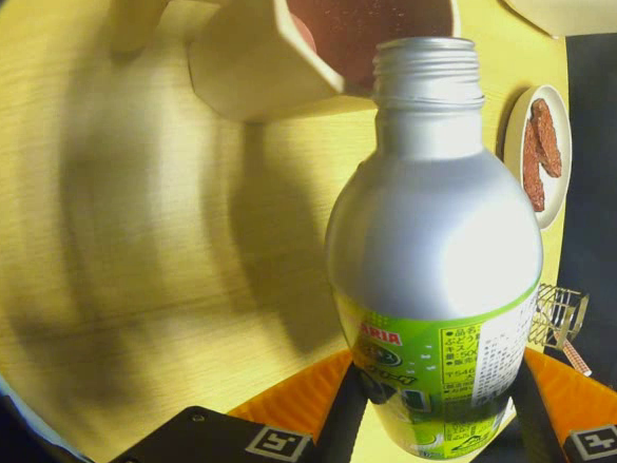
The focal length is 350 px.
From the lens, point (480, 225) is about 70 millimeters away.
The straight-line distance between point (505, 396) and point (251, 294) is 170 millimeters.
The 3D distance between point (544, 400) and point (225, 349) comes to 199 millimeters.
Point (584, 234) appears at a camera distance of 518 millimeters.
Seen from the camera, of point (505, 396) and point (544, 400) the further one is point (505, 396).
